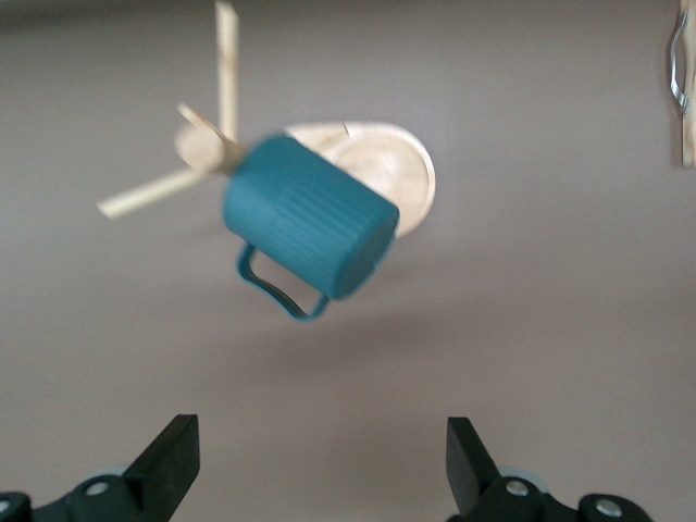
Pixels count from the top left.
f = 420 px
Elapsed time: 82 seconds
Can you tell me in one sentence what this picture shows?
A teal mug is at a light wooden stand with pegs on a plain grey surface, with two black gripper fingers at the bottom of the view.
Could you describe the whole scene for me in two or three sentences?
A wooden stand with several pegs and a round base is on a plain greyish surface, with a teal mug tilted against it. Two dark gripper fingers reach in from the bottom corners, spread apart. At the upper right edge, part of a wooden object with a metal handle is just visible.
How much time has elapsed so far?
82 seconds have elapsed.
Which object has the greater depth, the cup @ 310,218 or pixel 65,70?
pixel 65,70
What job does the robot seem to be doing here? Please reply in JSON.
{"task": "hanging a mug on a wooden mug stand or taking it off"}
